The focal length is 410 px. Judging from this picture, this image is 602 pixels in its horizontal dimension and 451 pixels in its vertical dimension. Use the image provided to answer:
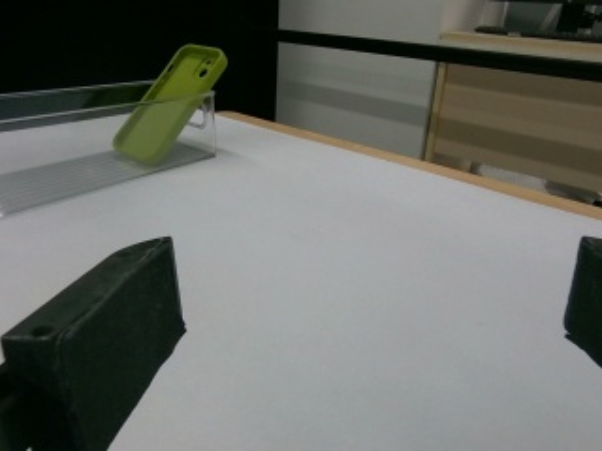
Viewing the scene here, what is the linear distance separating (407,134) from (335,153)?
44.75 inches

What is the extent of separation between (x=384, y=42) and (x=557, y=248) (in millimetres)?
1031

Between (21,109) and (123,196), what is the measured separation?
0.118 metres

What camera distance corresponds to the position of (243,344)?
221 millimetres

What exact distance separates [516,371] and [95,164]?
373mm

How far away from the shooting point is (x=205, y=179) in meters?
0.425

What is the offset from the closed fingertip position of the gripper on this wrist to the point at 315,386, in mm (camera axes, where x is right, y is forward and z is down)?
(-11, 85, 71)

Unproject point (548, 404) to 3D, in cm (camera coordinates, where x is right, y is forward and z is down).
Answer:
(11.8, 18.5, 8.6)

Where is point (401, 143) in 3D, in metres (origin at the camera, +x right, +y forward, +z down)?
(0.399, 1.585, -0.323)

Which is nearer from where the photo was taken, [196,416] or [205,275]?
[196,416]

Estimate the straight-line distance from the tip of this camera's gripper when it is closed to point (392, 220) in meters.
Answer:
0.249

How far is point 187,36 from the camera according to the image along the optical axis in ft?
4.387

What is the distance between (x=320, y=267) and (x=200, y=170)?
221 mm

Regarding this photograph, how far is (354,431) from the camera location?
0.575 feet

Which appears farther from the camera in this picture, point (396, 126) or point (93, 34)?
point (396, 126)

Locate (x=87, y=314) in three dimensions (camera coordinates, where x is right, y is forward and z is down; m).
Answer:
(-0.032, 0.065, 0.014)

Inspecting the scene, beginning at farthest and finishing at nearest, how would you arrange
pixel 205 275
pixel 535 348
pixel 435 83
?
pixel 435 83 > pixel 205 275 > pixel 535 348

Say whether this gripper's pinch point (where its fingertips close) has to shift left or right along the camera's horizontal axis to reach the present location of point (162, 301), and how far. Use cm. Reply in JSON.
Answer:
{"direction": "left", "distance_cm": 4.7}

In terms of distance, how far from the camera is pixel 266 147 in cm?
52.9

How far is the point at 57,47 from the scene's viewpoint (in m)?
1.057

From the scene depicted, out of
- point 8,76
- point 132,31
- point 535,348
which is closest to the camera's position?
point 535,348

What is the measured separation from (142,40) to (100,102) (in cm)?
90.7

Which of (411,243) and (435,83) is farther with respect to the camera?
(435,83)

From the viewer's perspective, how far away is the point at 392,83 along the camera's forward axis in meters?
1.519

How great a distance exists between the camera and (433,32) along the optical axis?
1344 mm

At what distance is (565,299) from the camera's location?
10.10 inches

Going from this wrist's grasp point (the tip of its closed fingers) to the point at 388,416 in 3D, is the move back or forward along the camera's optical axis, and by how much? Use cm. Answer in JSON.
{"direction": "forward", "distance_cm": 7.0}
